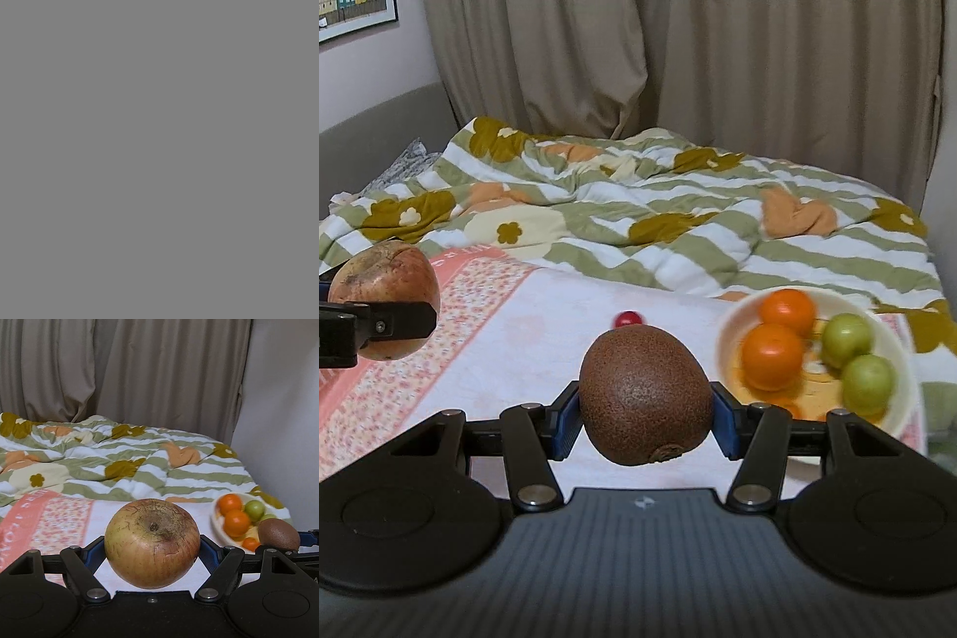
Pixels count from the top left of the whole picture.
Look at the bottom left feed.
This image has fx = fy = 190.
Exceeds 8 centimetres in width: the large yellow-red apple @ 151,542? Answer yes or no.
no
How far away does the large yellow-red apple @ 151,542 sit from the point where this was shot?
It's 11.1 centimetres away.
